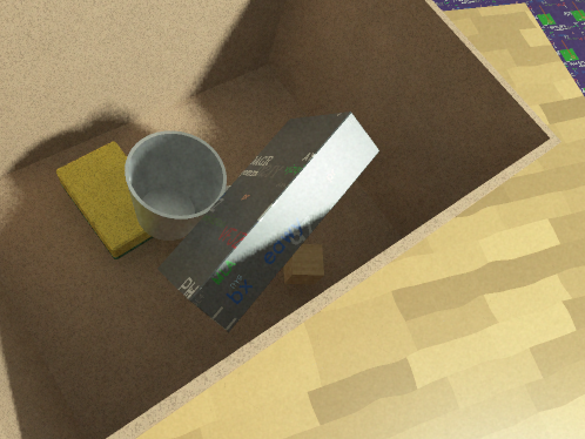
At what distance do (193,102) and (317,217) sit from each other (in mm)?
293

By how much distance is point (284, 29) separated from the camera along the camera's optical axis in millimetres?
543

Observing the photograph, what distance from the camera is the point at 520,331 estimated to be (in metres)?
0.54

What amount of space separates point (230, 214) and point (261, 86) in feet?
0.95

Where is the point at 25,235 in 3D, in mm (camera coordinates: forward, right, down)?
(437, -265, 16)

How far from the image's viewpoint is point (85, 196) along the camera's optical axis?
438 millimetres

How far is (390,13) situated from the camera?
1.370ft

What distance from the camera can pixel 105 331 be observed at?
42.1 centimetres

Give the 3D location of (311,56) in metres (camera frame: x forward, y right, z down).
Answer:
(0.527, 0.020, -0.180)

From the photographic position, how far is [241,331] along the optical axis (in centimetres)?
45.5

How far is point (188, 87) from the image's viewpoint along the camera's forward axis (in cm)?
53.5

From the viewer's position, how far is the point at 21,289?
0.42 metres

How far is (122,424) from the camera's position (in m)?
0.39

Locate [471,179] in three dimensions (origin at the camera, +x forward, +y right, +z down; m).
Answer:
(0.431, 0.159, -0.036)
